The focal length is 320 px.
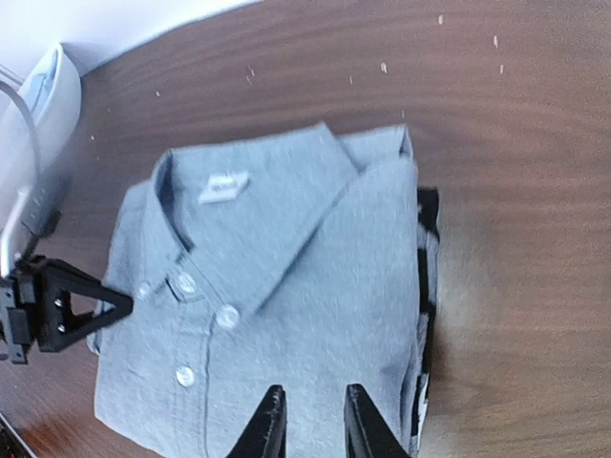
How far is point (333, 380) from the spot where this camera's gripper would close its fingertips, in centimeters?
5.1

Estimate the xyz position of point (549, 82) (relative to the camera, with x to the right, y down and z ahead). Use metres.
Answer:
(0.207, -0.125, 0.207)

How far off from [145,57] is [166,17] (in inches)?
3.14

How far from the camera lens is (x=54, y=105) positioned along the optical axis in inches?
14.17

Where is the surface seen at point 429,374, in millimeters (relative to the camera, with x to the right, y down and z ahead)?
(76, 94, 183)

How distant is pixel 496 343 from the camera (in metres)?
0.18

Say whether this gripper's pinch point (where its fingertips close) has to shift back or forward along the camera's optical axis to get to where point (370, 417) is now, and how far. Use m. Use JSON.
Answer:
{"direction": "back", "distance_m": 0.022}

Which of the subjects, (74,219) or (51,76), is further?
(51,76)

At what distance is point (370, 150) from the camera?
17.1 centimetres

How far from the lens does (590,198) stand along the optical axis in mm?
178

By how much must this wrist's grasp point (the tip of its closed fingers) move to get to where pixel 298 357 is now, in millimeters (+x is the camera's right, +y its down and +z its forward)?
(-8, 10, 59)

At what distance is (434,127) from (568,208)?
12.1 centimetres

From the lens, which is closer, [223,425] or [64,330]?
[223,425]

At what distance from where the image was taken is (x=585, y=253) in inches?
6.75

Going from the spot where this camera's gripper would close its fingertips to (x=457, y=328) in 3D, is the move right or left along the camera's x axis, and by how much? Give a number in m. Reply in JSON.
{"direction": "right", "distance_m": 0.096}

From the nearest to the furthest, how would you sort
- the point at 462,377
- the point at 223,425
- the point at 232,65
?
1. the point at 223,425
2. the point at 462,377
3. the point at 232,65

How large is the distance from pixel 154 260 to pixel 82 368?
234mm

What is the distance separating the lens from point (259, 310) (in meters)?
0.17

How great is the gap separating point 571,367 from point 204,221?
0.27 metres

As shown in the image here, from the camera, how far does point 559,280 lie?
17.5 cm

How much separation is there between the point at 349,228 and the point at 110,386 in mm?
221

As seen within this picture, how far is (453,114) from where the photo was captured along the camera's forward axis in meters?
0.23

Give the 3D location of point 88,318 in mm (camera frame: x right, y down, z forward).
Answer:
(-182, 75, 215)

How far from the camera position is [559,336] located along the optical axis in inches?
6.51

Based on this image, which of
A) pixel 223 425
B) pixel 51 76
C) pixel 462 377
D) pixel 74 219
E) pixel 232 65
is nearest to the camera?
pixel 223 425

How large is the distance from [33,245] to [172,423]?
0.44 meters
